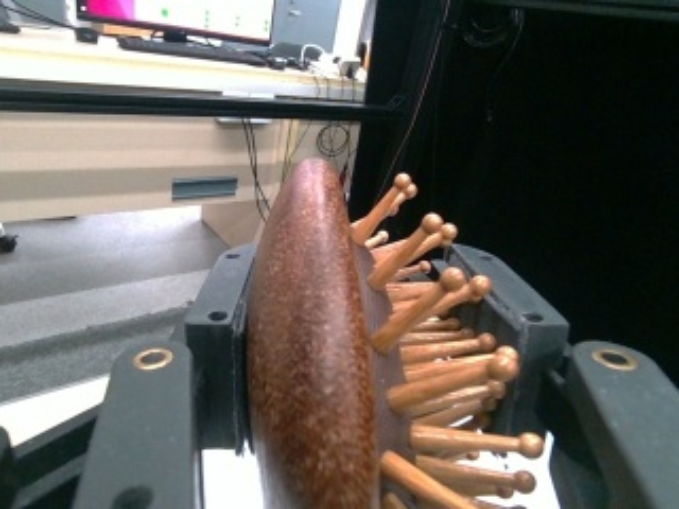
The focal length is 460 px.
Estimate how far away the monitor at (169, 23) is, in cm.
147.6
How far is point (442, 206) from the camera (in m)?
1.44
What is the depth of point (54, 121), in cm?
111.4
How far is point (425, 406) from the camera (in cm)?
8.2
